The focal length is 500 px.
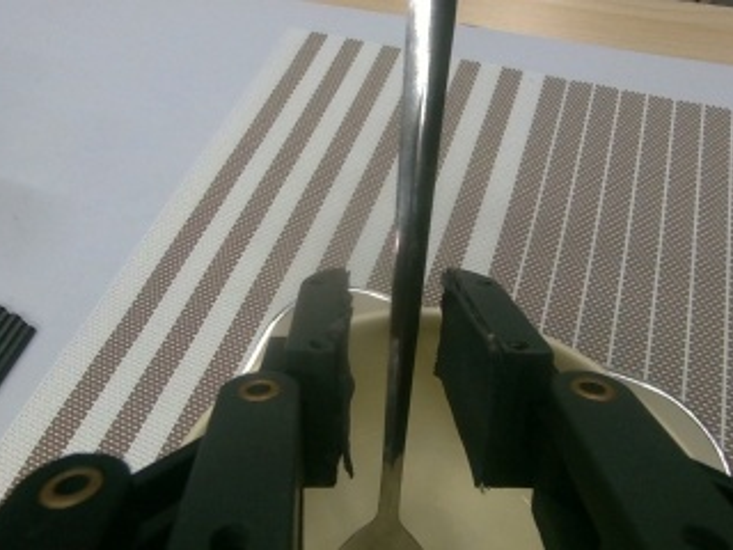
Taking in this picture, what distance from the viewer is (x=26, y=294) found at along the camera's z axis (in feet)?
0.69

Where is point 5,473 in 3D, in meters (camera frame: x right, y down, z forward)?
(-0.130, 0.071, 0.174)

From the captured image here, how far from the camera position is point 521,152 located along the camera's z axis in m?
0.24

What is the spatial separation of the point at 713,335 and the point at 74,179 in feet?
0.95

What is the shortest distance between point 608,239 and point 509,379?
163mm

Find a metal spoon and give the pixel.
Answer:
(413, 230)

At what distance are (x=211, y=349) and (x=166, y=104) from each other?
0.15 meters

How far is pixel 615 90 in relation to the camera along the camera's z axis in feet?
0.84

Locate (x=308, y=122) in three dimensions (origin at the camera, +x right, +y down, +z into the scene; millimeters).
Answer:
(-30, -79, 256)

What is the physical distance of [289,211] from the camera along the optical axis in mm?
228

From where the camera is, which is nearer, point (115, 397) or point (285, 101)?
point (115, 397)

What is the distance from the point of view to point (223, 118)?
26.2 cm

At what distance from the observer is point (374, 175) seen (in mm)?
236

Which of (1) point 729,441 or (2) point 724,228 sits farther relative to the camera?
(2) point 724,228

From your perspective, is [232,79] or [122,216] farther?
[232,79]

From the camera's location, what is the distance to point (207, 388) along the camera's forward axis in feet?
0.61

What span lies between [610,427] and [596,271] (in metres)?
0.16

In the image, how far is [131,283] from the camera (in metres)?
0.21
